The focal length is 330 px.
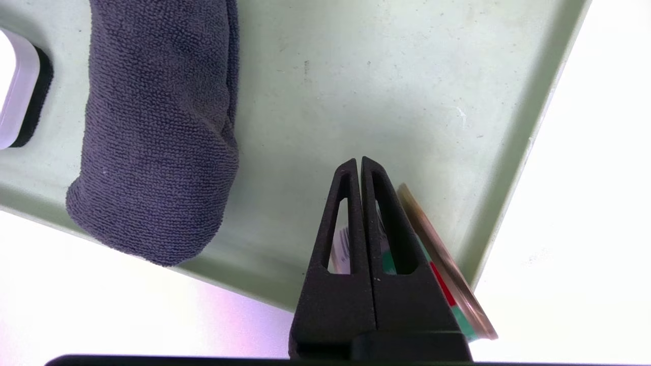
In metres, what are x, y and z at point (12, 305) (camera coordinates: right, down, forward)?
(-0.176, 0.066, 0.183)

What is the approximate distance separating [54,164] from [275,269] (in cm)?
12.9

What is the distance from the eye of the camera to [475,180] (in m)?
0.166

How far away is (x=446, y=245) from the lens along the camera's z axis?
0.554ft

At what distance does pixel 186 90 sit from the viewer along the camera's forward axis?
12.3 cm

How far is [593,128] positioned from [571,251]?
6.2cm

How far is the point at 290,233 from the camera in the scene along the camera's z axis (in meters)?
0.174

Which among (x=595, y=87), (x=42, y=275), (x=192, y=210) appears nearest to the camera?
(x=192, y=210)

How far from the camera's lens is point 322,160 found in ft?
0.557

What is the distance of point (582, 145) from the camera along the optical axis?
16.3cm

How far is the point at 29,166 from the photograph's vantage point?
0.569ft

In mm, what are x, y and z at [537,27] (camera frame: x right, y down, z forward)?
(101, -78, 159)

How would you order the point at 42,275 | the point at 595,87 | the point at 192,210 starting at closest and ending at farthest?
the point at 192,210 → the point at 595,87 → the point at 42,275

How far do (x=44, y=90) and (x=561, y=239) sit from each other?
275mm

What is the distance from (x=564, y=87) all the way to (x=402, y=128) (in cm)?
8.2

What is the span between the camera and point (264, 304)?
0.177 metres

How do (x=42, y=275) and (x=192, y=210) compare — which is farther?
(x=42, y=275)

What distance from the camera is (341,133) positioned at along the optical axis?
0.168 m

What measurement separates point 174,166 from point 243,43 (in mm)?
82

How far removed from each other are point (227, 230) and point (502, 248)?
0.468ft

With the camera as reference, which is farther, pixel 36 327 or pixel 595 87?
pixel 36 327

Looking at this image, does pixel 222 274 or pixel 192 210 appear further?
pixel 222 274

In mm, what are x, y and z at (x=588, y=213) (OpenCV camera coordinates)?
(130, 13, 165)
